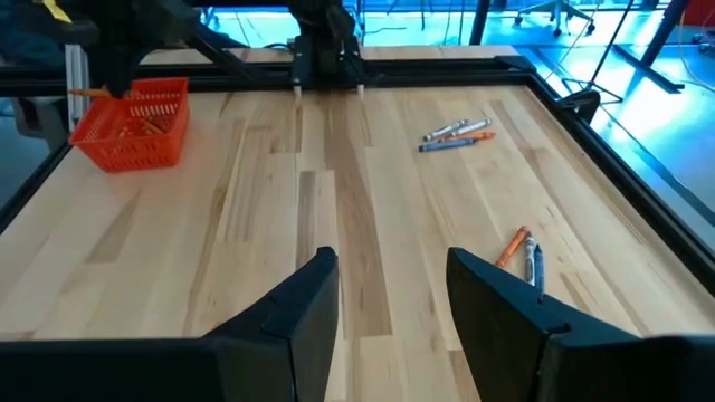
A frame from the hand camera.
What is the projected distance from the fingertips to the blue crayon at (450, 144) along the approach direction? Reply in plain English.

Measured along the approach axis, the fingertips are short of the blue crayon at (450, 144) by 41.6 cm.

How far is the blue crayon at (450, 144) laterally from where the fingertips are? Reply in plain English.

Centering the tool tip on the blue crayon at (450, 144) calls for a sideways translation of 11.1 cm right.

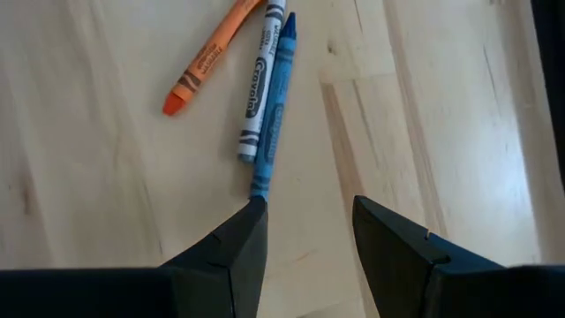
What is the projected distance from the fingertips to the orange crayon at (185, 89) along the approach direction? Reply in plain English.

Measured along the approach axis, the fingertips are short of the orange crayon at (185, 89) by 3.1 cm.

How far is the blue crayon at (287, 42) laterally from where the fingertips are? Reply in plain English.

Centering the tool tip on the blue crayon at (287, 42) calls for a sideways translation of 1.1 cm left.

